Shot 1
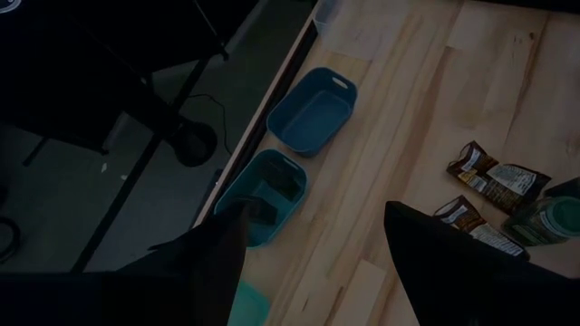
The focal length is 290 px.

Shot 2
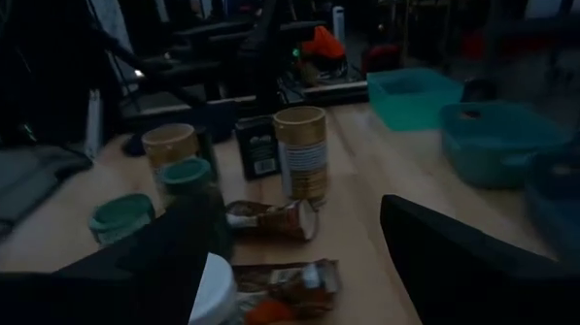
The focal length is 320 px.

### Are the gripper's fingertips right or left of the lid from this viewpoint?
Right

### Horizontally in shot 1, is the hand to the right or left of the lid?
Left

